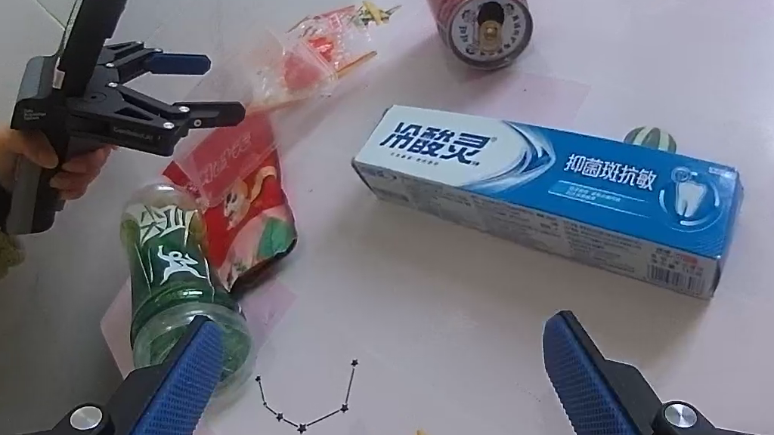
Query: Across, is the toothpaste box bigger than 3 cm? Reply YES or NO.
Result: YES.
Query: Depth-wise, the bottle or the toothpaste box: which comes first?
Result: toothpaste box
